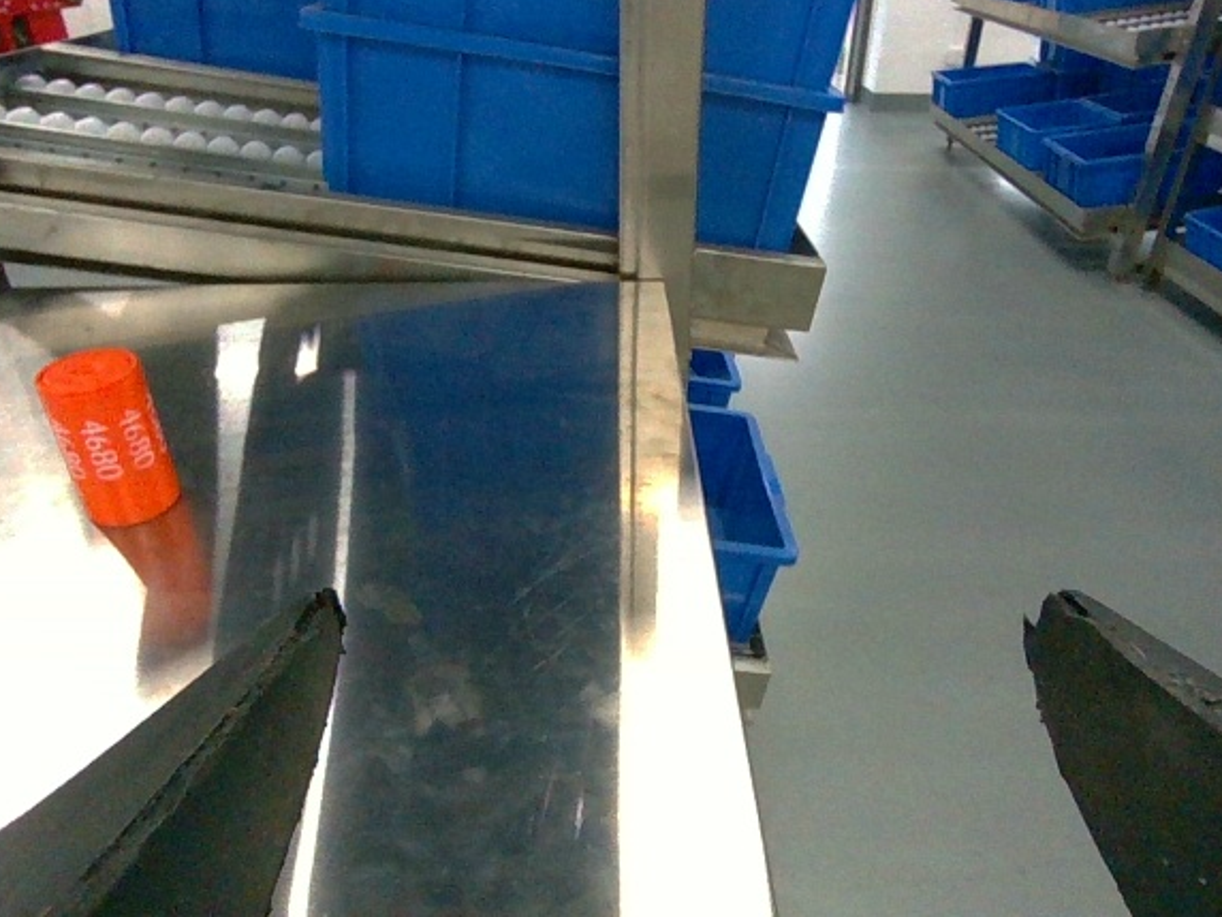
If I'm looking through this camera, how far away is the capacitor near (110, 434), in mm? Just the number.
423
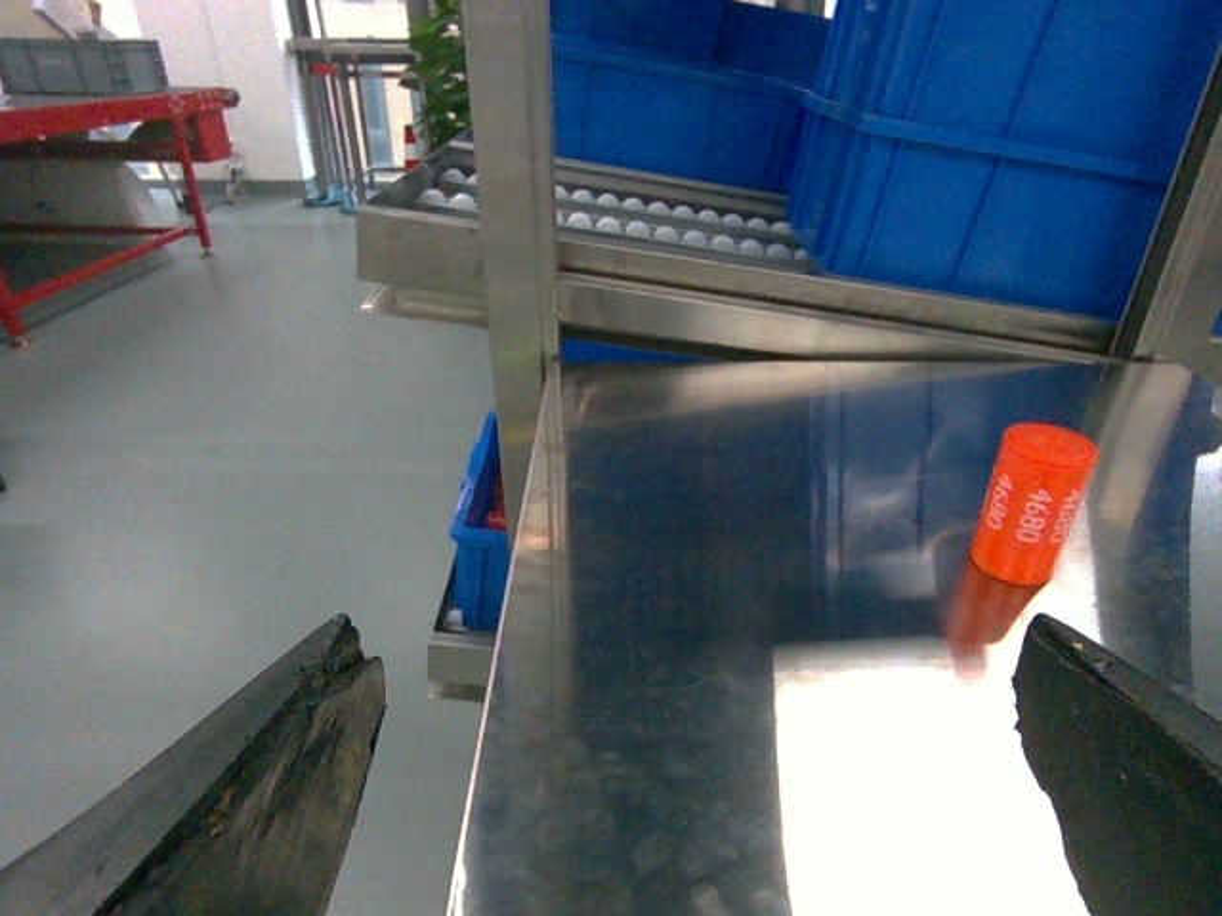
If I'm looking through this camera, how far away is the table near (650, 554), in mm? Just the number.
474
